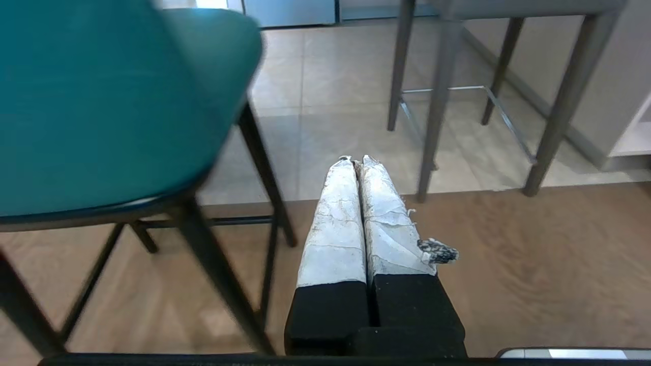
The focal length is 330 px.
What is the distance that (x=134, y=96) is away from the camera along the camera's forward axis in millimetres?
240

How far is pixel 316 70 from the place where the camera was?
1842 mm

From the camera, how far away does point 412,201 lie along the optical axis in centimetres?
107.3

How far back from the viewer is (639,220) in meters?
0.97

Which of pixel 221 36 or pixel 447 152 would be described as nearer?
pixel 221 36

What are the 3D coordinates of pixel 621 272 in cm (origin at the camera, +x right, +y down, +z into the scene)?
(77.4, 22.3, 85.1)

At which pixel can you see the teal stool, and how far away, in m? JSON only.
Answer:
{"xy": [101, 102], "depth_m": 0.233}

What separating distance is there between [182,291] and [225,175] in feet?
1.50

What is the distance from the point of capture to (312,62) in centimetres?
192.8

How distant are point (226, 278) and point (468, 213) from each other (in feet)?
2.65

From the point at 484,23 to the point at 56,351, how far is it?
213.8 cm

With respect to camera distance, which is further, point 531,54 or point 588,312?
point 531,54

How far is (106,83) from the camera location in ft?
0.74

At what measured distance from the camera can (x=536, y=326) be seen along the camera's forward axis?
0.76 metres

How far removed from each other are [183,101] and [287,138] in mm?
1097

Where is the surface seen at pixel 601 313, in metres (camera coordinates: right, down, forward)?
(0.657, 0.301, 0.774)

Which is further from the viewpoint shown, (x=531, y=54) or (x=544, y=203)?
(x=531, y=54)

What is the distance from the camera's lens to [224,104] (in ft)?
1.15
